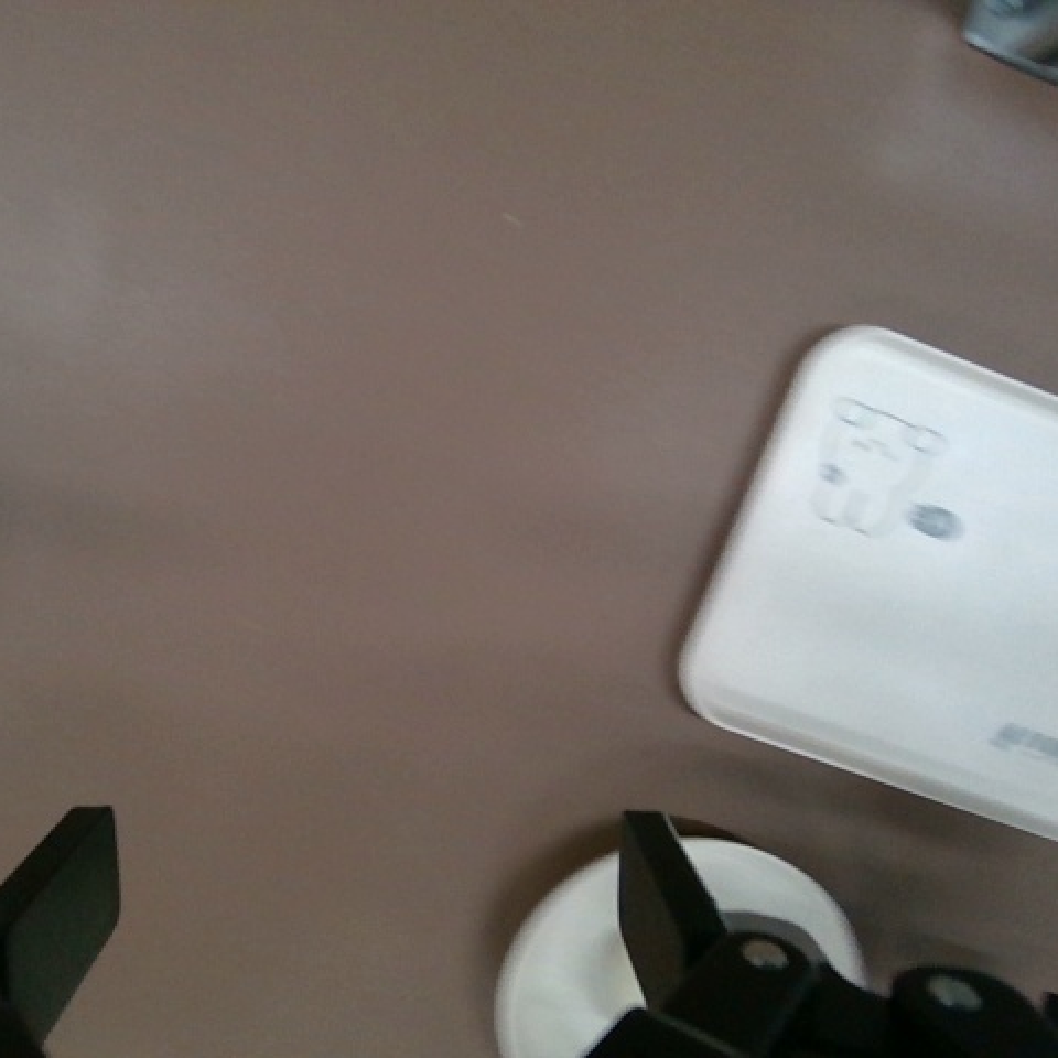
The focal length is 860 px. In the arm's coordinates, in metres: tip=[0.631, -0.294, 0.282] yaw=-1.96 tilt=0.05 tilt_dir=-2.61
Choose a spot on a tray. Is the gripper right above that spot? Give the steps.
Tray: at (933, 596)
Where the gripper would land: (379, 592)
Error right in the image ≈ 0.298 m
Error up in the image ≈ -0.011 m
Image right, in the arm's axes = (cos(yaw), sin(yaw)) = (cos(-1.96), sin(-1.96)) = (-0.379, -0.925)
Image up, in the arm's axes = (-sin(yaw), cos(yaw)) = (0.925, -0.379)
Move = error right · image right + error up · image up = 0.298 · (-0.379, -0.925) + (-0.011) · (0.925, -0.379) = (-0.123, -0.271) m
Goal = tip + move = (0.631, -0.294) + (-0.123, -0.271) = (0.508, -0.565) m
Distance to move = √((-0.123)² + (-0.271)²) = 0.298 m
Lined up (within 0.02 m)? 0.298 ≥ 0.02, so no
